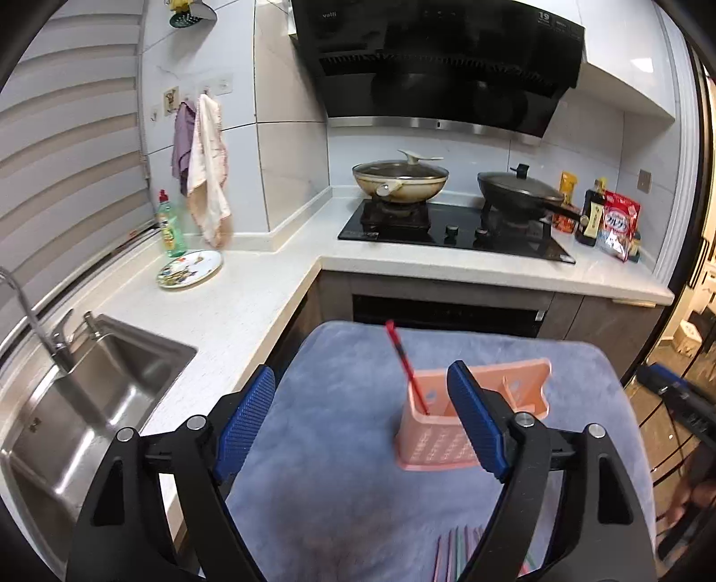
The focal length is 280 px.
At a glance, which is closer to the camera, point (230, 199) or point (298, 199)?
point (230, 199)

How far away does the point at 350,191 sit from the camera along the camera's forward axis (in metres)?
1.18

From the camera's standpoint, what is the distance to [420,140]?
996 mm

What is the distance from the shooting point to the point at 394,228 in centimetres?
83.7

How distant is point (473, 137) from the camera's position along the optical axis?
37.01 inches

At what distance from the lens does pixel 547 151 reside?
879 mm

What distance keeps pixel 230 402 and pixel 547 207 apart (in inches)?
33.59

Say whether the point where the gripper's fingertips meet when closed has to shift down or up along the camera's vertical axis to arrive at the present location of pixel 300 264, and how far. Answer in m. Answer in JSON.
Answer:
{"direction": "up", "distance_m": 0.099}

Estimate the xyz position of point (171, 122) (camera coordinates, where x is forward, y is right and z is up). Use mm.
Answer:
(554, -549, 492)

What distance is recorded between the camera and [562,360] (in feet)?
1.46

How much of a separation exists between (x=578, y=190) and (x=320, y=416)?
1382mm

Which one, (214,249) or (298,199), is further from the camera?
(298,199)

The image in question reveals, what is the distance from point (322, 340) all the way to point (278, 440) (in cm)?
22.5

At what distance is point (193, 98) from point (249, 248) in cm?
47.8

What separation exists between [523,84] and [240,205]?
1001mm

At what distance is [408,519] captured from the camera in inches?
9.77

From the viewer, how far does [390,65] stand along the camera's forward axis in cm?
68.4

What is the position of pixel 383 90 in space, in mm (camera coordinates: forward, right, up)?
(800, 90, 723)

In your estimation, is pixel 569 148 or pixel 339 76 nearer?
pixel 339 76

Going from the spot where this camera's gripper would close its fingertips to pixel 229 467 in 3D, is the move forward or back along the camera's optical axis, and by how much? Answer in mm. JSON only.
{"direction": "back", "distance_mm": 65}

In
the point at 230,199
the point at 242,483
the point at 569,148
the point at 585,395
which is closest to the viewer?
the point at 242,483

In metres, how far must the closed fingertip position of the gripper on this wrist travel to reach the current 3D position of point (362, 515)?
0.27

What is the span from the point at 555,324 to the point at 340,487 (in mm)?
768

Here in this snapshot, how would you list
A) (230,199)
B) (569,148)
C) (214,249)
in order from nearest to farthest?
(230,199), (214,249), (569,148)

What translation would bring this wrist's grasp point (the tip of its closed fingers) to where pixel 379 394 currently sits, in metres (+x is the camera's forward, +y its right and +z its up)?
(0.288, 0.033, -0.132)

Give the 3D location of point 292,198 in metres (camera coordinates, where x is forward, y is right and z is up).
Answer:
(0.818, -0.209, 0.292)

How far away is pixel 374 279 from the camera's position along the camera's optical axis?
72.4 centimetres
